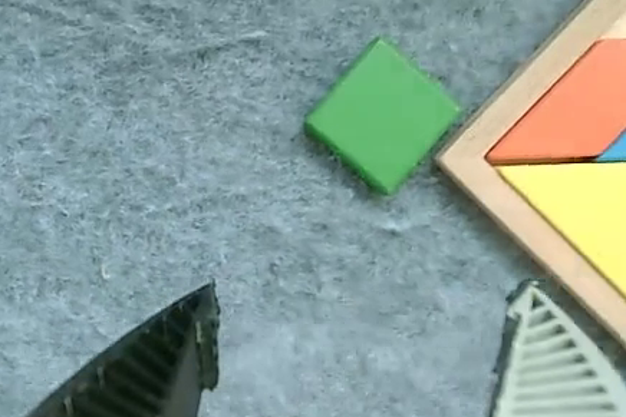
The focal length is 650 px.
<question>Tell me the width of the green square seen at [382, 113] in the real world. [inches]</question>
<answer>1.4</answer>
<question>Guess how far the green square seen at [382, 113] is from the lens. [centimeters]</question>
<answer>19.8</answer>
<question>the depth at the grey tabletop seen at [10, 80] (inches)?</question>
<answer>8.2</answer>
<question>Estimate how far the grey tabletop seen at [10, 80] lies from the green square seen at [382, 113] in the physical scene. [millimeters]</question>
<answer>118</answer>
